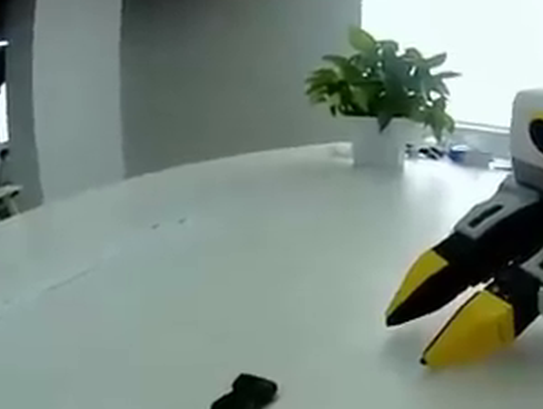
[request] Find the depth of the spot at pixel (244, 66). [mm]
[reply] About 2463 mm
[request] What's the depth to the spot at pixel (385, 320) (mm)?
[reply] About 205 mm
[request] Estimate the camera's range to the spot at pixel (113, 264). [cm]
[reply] About 35.3 cm
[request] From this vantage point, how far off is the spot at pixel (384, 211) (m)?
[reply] About 0.489 m
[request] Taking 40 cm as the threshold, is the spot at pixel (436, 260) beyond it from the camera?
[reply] Nope
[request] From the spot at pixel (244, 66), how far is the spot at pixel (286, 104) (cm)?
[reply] About 39.8 cm
